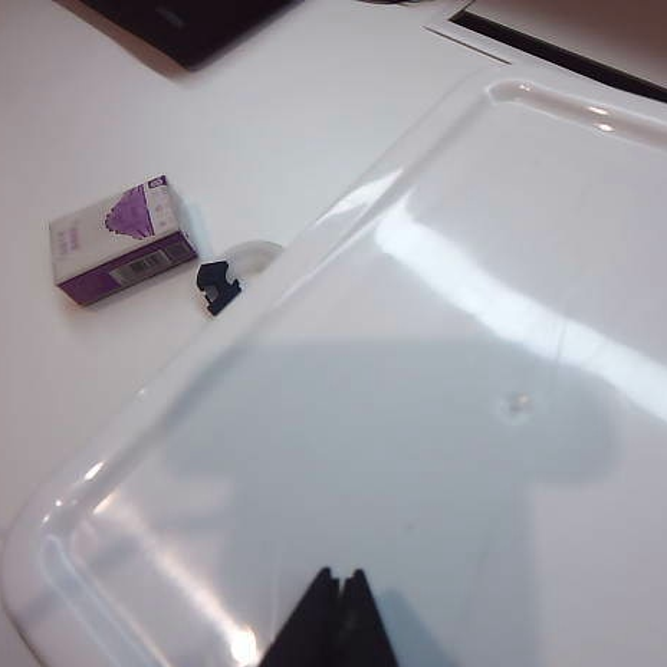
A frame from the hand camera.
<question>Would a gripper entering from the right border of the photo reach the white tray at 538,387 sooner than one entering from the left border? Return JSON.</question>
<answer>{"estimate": "yes"}</answer>
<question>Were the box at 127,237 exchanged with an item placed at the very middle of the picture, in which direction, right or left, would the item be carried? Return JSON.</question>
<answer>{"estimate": "left"}</answer>
